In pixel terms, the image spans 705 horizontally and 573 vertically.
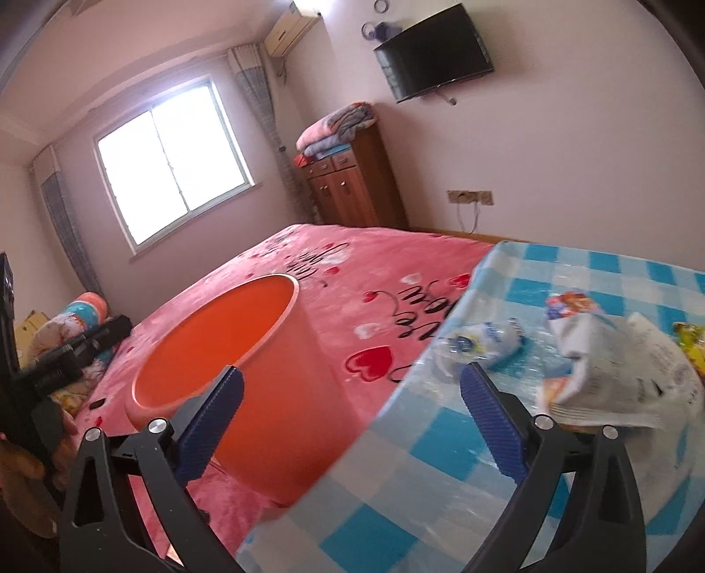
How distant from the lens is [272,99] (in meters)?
2.18

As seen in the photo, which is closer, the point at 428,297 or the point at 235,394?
the point at 235,394

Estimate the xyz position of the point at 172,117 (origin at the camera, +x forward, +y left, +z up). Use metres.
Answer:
(1.868, 1.873, 1.793)

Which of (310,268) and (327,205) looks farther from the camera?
(327,205)

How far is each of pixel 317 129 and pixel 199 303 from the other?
141.5 cm

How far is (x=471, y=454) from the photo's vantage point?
176mm

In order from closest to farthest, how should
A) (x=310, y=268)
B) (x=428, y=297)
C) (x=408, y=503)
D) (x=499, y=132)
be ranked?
1. (x=408, y=503)
2. (x=428, y=297)
3. (x=310, y=268)
4. (x=499, y=132)

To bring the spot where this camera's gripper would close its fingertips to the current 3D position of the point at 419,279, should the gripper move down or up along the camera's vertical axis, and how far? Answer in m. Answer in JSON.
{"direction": "up", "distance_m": 0.067}

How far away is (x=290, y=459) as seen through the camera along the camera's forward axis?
0.21m

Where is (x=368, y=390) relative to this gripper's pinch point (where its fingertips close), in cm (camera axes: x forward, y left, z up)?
(29.0, -1.9, -12.2)

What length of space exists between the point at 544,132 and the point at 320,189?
195.8cm

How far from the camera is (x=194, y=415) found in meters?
0.07

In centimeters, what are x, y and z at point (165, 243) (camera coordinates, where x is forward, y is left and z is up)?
(210.9, 182.9, 46.5)

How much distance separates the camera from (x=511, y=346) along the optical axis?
232 mm

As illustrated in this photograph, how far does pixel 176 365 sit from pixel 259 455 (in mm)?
170

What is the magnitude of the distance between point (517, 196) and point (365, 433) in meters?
1.54

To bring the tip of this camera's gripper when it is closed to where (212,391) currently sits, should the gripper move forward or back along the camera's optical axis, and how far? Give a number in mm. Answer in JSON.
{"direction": "back", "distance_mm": 44}

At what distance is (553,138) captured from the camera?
0.90 m

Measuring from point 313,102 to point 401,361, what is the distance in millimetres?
2635

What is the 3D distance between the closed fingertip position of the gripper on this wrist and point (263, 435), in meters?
0.12

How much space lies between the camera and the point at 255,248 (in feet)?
5.50

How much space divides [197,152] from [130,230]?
3.397 ft

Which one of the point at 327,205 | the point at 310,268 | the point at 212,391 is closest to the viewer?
the point at 212,391

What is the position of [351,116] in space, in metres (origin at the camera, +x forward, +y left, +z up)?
(1.615, 0.027, 1.234)

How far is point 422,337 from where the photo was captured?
1.576 ft

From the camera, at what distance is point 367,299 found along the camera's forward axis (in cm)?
65.3
